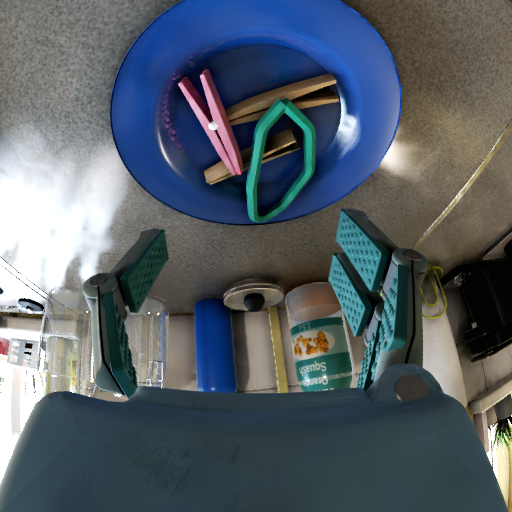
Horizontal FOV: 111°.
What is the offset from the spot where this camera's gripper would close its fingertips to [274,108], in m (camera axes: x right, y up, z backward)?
(0.013, 0.083, -0.003)

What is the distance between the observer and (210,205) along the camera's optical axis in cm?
20.9

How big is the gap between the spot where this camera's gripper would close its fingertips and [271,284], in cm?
24.2

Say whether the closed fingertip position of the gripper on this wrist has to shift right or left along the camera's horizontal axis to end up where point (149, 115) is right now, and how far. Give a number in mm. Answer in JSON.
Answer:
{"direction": "left", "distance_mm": 61}

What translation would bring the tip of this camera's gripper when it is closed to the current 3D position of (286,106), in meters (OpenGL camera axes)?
(0.020, 0.084, -0.001)

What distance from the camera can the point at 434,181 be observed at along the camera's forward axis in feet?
0.74

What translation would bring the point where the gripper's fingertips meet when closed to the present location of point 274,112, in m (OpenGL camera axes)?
(0.013, 0.081, -0.004)

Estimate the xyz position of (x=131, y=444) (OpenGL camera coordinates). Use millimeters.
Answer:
(-18, -27, -28)

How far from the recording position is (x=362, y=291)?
0.364 ft

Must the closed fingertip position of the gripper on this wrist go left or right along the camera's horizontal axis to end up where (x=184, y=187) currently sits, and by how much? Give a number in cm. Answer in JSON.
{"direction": "left", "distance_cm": 5.1}

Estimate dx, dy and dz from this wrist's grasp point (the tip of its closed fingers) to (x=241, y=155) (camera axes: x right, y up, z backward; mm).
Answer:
(-7, 69, -42)

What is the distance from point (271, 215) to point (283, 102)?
0.323 feet

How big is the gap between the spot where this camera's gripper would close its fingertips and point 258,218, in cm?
9.0

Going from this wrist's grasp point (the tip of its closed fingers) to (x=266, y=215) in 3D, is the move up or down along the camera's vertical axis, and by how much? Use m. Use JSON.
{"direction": "up", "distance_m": 0.033}

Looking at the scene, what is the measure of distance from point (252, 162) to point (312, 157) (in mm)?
42

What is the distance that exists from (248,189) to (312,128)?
63mm

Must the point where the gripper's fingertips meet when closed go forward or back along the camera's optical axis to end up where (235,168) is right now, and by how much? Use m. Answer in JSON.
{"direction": "forward", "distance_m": 0.034}

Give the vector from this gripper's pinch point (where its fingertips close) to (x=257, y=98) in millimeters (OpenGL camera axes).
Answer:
(4, 94, -8)

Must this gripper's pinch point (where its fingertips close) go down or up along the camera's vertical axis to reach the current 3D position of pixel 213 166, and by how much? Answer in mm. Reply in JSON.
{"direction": "up", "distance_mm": 65}

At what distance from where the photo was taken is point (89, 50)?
97 mm
